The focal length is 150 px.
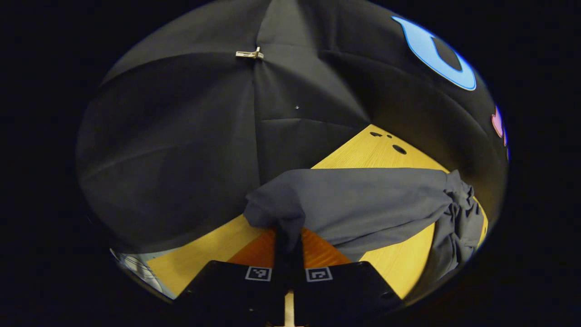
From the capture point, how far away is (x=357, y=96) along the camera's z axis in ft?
1.46

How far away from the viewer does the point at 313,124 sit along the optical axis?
541mm

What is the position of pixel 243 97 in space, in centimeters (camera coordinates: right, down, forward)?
(-15.3, -25.5, 40.7)

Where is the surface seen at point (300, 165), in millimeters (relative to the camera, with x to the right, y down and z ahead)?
(46, -2, 663)

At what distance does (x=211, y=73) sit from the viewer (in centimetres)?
29.4

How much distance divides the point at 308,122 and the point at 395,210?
0.46 metres

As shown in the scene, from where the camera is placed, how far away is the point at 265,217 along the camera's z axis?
0.14m

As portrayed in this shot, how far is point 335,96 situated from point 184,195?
71.9cm

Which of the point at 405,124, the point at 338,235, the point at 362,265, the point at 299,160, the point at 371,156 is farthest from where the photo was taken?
the point at 299,160

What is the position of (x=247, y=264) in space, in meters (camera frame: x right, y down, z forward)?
(-0.029, 0.075, 0.074)

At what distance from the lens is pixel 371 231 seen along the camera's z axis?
14.6cm

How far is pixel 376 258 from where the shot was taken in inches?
4.81

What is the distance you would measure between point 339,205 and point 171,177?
1.759 ft

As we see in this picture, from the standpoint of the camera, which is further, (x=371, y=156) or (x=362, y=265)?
(x=371, y=156)

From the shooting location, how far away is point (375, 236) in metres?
0.14

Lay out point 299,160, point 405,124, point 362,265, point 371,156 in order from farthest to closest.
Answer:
point 299,160 > point 405,124 > point 371,156 > point 362,265

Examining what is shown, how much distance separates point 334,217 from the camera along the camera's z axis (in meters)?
0.16

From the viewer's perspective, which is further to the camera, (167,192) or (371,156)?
(167,192)

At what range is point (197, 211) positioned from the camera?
508 mm

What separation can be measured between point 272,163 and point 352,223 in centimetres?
49.2

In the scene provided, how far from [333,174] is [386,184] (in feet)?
0.34

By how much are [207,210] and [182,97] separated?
1.676 feet

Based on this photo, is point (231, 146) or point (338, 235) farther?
point (231, 146)
